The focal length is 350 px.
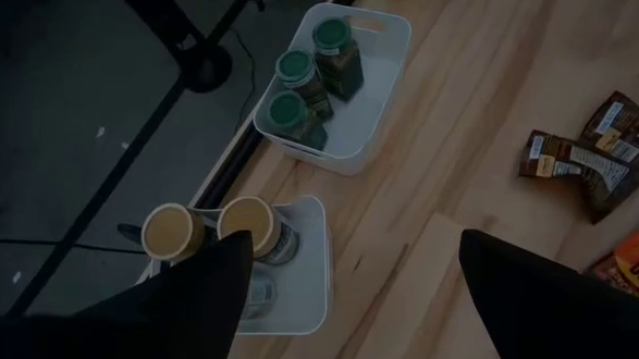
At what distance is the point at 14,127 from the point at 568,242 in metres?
2.333

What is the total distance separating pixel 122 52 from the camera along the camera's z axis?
1822mm

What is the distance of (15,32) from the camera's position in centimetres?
205.4

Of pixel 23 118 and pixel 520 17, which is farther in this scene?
pixel 23 118

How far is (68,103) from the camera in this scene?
178.2cm

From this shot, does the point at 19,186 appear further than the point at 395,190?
Yes

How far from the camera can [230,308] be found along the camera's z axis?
0.285 feet

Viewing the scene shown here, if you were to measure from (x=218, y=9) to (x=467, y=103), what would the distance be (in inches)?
65.76

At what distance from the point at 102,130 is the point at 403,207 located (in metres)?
1.703

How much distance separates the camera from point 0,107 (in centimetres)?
187.5

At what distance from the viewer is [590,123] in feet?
1.304

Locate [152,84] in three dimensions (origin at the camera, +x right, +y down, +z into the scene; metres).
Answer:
(-0.796, -0.455, 1.704)

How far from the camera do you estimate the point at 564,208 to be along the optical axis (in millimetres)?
386

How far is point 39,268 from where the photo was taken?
1500 mm

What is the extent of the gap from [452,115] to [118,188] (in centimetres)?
152.3

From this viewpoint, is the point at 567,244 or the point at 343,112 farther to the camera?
the point at 343,112

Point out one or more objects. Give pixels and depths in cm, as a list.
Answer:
- white tub [304, 273]: 40.9 cm

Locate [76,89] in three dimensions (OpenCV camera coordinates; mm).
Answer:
(-1226, -453, 1802)
